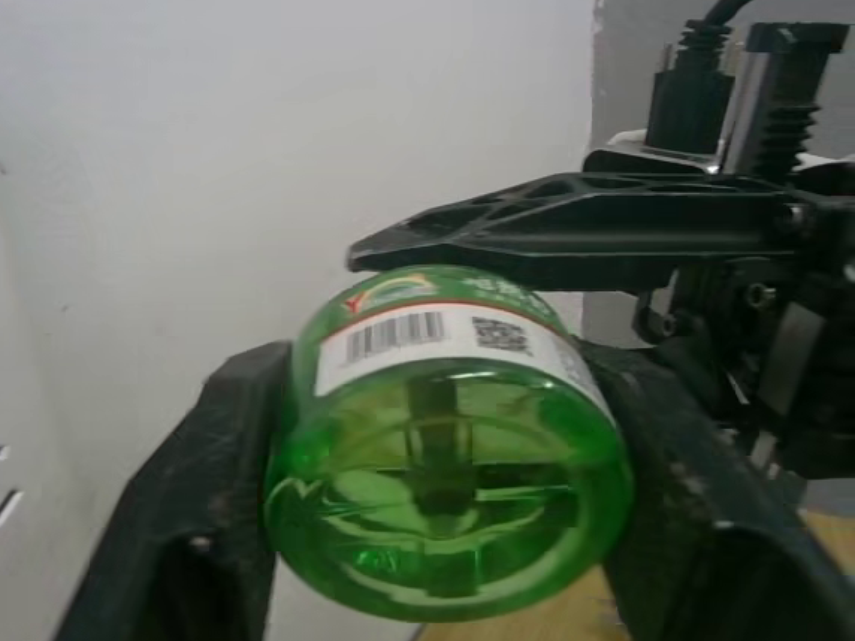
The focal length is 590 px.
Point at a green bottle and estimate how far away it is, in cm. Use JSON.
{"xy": [447, 477], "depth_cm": 7.0}
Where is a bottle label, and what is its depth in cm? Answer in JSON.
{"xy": [414, 330], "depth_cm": 7.0}
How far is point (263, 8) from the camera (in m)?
0.222
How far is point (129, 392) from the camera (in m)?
0.187
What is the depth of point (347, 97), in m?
0.272
